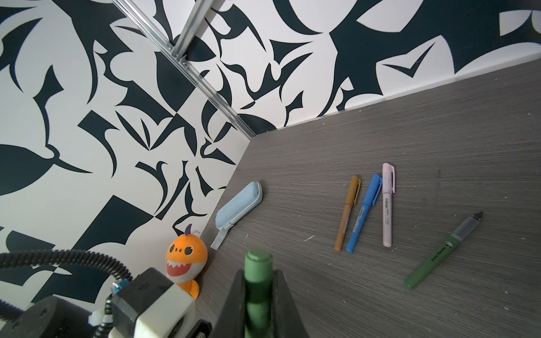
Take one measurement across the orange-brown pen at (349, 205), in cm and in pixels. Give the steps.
True span ≈ 13.5 cm
Opposite edges: (338, 251), (357, 177)
Span in pixels = √((357 - 338)² + (251 - 177)²) = 76 px
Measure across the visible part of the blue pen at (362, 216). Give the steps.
True span ≈ 13.7 cm
Opposite edges: (348, 252), (379, 176)
Span in pixels = √((379 - 348)² + (252 - 176)²) = 82 px
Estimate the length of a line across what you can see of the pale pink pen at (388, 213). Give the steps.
True span ≈ 13.6 cm
Opposite edges: (388, 163), (388, 247)
Span in pixels = 247 - 163 = 84 px
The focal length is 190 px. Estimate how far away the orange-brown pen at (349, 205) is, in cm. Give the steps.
Depth = focal length · true span / span in pixels = 190 · 13.5 / 76 = 33.8 cm
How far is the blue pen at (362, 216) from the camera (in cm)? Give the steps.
Depth = focal length · true span / span in pixels = 190 · 13.7 / 82 = 31.7 cm
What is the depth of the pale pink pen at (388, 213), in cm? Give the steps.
Depth = focal length · true span / span in pixels = 190 · 13.6 / 84 = 30.8 cm
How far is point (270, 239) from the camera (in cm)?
45.0
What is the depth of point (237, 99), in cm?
74.0
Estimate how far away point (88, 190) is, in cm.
53.9
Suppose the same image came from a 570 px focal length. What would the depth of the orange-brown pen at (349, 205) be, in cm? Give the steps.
Depth = focal length · true span / span in pixels = 570 · 13.5 / 76 = 101.2 cm
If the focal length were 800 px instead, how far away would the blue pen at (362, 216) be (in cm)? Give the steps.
Depth = focal length · true span / span in pixels = 800 · 13.7 / 82 = 133.7 cm
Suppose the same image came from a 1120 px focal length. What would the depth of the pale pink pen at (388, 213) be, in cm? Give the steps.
Depth = focal length · true span / span in pixels = 1120 · 13.6 / 84 = 181.3 cm
